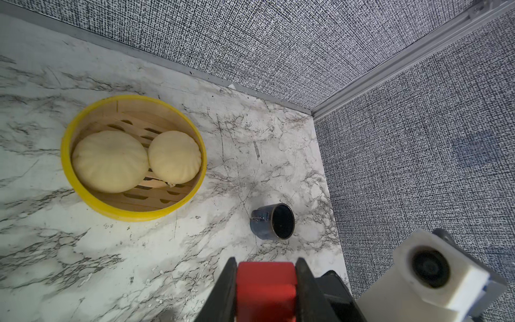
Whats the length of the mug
9.2 cm
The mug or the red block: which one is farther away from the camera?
the mug
